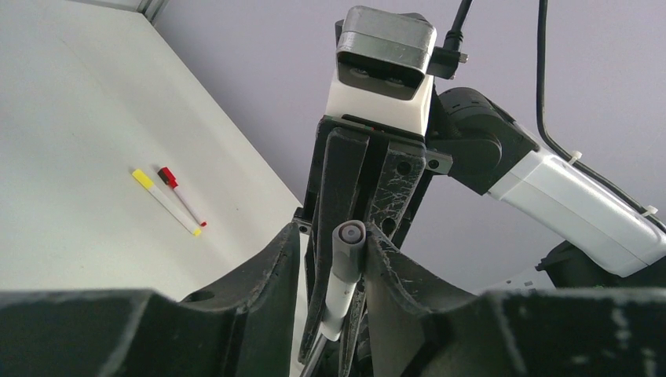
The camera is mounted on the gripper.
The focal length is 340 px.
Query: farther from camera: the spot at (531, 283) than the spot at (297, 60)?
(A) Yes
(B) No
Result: B
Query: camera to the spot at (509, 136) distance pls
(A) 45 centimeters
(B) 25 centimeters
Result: B
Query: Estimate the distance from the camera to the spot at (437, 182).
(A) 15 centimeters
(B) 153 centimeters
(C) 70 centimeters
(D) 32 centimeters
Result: C
